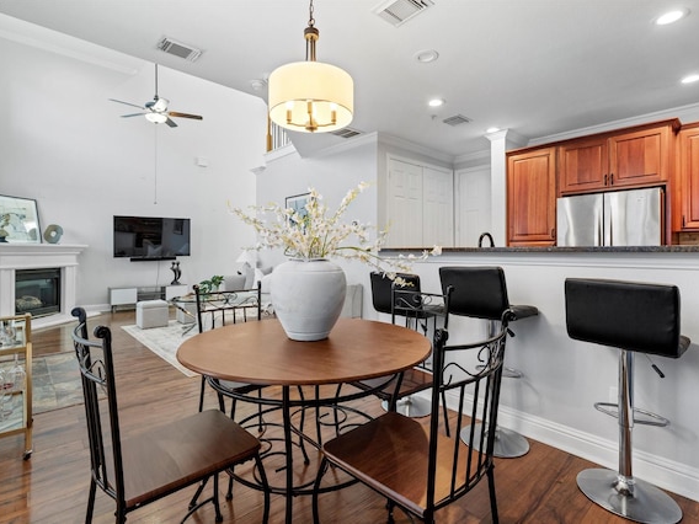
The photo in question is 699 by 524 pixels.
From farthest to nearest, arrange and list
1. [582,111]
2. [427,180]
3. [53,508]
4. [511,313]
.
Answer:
[427,180]
[582,111]
[53,508]
[511,313]

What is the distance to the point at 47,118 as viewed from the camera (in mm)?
6136

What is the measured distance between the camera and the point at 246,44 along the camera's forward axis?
259 cm

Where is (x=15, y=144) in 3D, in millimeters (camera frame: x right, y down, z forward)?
(-5561, -1955, 5813)

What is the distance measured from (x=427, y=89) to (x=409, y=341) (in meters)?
2.71

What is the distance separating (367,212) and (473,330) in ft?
8.21

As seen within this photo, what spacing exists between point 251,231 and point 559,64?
23.1 feet

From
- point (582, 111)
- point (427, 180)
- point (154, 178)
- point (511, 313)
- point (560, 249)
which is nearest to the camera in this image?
point (511, 313)

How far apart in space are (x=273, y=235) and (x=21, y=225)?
21.2 feet

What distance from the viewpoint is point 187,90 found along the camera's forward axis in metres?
7.70

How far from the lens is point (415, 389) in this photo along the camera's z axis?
1.79 meters

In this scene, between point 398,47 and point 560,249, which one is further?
point 398,47

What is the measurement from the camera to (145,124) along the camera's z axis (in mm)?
7230

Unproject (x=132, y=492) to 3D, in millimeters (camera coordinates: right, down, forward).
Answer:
(-625, 663, 1015)

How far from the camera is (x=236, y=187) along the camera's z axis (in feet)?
28.1

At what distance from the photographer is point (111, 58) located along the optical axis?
6672 millimetres

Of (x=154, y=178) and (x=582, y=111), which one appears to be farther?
(x=154, y=178)

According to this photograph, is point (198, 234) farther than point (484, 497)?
Yes

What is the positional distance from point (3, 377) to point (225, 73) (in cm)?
267

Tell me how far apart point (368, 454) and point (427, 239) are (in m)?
4.46

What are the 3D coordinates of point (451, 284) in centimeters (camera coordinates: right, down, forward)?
(64, 14, 228)

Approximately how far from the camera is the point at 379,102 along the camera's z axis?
369 cm

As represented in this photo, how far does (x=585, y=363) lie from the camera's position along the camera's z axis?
2.12 m
